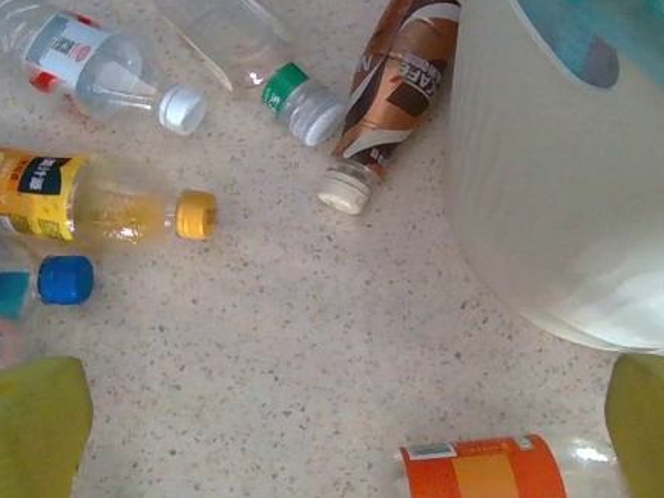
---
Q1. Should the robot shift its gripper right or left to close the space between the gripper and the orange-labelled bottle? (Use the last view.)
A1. Right.

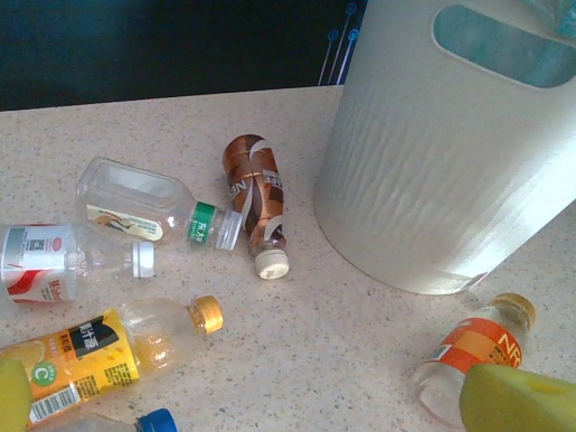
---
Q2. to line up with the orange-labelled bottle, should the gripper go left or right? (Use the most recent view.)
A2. Right.

